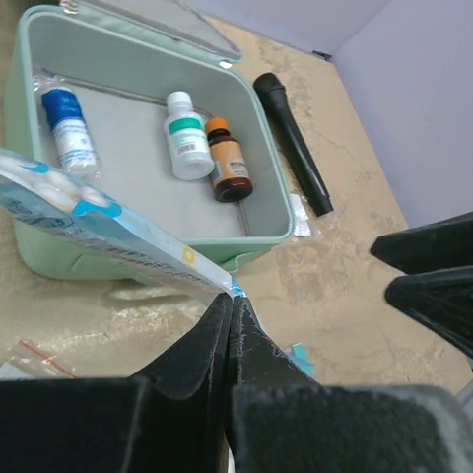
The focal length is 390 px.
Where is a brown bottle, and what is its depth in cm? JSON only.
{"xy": [230, 176], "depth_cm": 43.3}
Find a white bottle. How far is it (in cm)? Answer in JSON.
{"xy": [192, 163], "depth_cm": 41.2}
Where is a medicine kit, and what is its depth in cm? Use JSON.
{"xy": [124, 53], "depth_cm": 38.5}
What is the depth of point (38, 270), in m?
0.305
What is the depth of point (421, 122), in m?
0.754
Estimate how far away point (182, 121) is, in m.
0.419
